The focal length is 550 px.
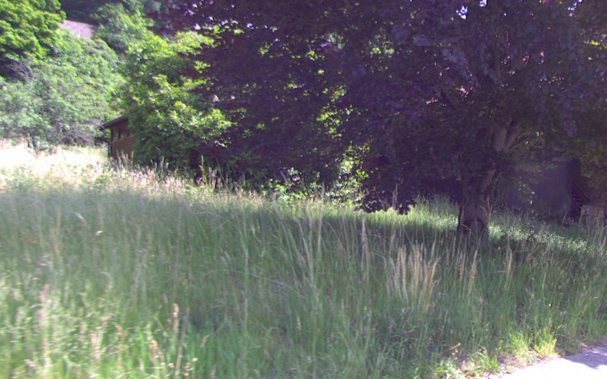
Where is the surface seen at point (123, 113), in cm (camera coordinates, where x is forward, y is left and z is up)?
(1826, 560, 231)

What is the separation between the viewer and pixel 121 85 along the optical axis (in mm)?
17048

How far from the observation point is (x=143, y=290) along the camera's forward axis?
496 cm

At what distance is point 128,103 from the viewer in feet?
58.4

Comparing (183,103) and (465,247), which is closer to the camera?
(465,247)

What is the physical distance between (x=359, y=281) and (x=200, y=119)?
9976 mm

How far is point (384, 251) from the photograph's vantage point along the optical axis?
6096 millimetres

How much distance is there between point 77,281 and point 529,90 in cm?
569

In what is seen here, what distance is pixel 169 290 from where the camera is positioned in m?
5.06

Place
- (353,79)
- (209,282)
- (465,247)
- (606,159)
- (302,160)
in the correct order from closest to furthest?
(209,282) < (353,79) < (465,247) < (606,159) < (302,160)

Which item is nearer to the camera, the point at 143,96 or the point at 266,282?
the point at 266,282

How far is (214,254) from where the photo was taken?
6103mm

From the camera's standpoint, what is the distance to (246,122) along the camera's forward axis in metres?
6.98

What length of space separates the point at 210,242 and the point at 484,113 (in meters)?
3.97

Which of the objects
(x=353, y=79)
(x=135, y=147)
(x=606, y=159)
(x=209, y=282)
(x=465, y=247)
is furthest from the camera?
(x=135, y=147)

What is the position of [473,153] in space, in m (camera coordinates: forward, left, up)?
(7.44, -2.35, 0.48)

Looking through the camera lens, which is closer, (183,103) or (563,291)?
(563,291)

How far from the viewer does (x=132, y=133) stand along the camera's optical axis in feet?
57.6

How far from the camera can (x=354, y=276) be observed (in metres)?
5.63

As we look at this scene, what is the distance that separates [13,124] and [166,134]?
14430mm

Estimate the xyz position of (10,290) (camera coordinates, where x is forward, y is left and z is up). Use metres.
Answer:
(3.86, 1.91, -0.64)

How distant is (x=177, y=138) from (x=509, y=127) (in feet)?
31.2

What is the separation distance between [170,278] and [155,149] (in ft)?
37.6
